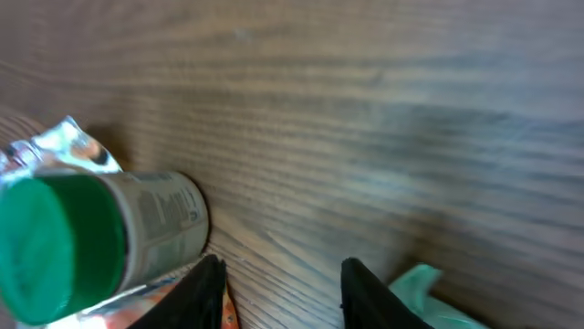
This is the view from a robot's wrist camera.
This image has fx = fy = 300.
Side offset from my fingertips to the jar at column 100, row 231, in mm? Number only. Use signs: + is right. -81
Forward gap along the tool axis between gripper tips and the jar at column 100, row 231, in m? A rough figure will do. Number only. 0.03
